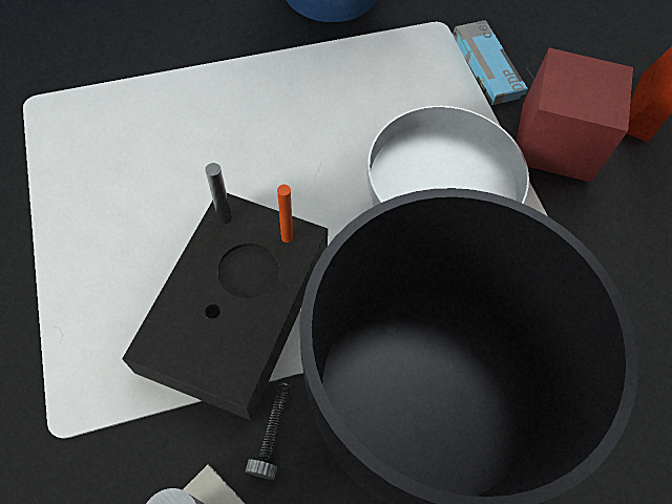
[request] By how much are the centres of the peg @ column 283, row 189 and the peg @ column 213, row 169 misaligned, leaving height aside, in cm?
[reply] 3.6
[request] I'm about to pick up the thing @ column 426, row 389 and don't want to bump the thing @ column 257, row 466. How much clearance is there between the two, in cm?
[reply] 1.1
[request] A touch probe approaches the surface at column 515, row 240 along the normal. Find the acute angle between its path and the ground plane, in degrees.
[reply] 2
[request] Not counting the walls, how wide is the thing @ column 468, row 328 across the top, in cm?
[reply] 12.0
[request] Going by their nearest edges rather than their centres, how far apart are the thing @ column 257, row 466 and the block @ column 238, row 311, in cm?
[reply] 0.6
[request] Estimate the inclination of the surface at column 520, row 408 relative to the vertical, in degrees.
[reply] 90
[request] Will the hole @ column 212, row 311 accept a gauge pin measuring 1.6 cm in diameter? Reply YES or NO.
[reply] NO.
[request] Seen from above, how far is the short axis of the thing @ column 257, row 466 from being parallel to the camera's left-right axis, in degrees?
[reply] 9
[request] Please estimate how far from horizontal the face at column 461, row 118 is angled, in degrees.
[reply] 87
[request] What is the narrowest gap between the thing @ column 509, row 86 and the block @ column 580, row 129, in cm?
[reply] 0.6
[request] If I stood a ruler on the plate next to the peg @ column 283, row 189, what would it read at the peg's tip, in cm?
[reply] 4.6
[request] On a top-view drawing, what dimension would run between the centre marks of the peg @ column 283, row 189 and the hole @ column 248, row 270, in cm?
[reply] 2.8
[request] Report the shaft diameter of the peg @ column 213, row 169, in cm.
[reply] 0.7
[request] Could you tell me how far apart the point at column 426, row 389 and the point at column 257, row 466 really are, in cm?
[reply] 9.3
